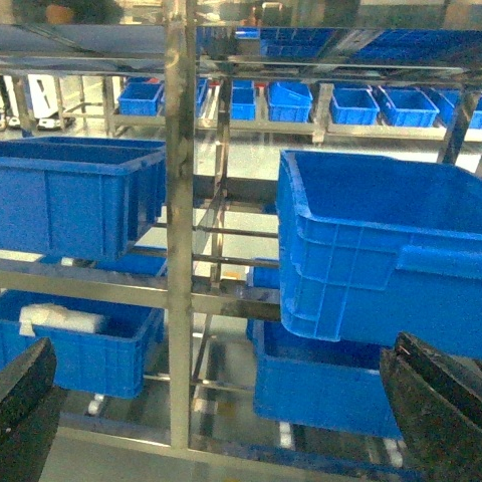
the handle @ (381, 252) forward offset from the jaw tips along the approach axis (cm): 30.7
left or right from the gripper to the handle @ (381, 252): right
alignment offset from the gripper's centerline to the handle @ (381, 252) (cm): right 20.5 and down 15.7
